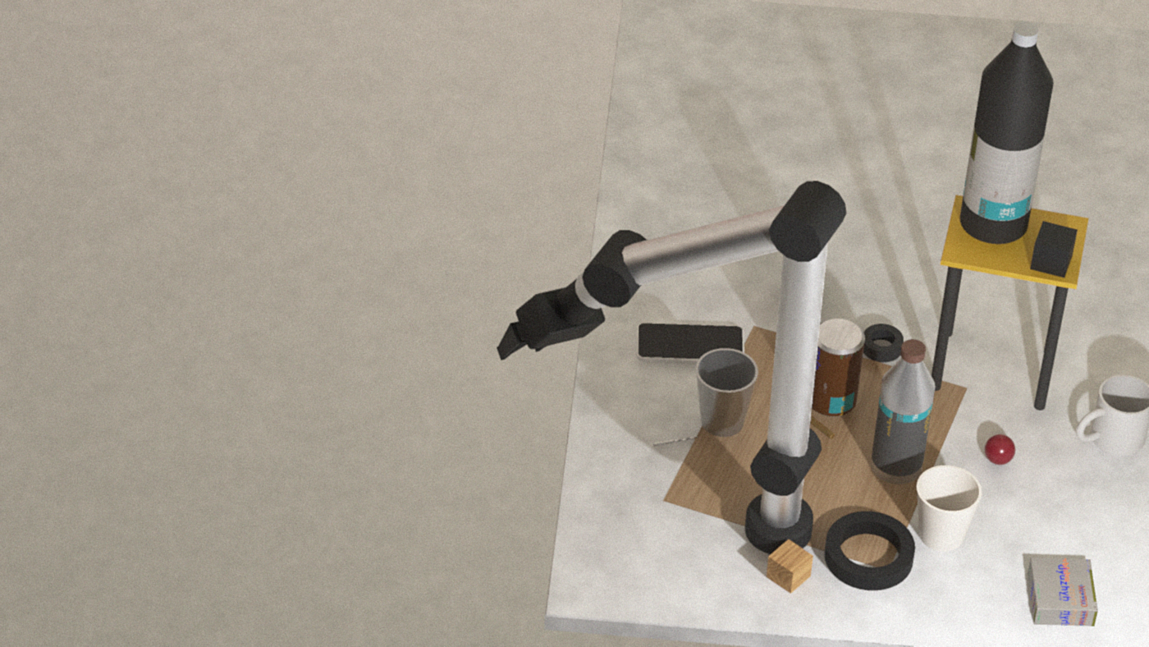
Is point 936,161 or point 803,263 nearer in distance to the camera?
point 803,263

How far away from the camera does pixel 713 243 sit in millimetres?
3272

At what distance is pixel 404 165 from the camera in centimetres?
543.2

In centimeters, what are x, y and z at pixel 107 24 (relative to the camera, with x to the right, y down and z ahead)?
(-93.5, -59.9, 572.2)

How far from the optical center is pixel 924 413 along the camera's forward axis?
357.0cm

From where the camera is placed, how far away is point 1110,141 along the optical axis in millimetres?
4150

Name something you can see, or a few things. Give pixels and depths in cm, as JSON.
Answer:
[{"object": "block", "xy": [789, 566], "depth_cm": 349.5}, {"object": "ball", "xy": [1000, 449], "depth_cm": 365.2}]

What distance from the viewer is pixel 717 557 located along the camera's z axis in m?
3.555

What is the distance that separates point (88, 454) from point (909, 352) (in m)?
1.844

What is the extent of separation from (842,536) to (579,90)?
86.28 inches

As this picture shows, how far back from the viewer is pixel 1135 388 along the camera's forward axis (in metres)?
3.701

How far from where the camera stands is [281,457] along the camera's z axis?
4.877 m

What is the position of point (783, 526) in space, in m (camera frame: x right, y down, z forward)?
(0.259, 0.252, 3.543)

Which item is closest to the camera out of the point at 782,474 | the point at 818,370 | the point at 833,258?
the point at 782,474

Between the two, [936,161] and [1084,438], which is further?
[936,161]

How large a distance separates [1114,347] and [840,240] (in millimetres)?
411

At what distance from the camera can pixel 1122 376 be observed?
145.37 inches

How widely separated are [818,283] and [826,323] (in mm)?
420
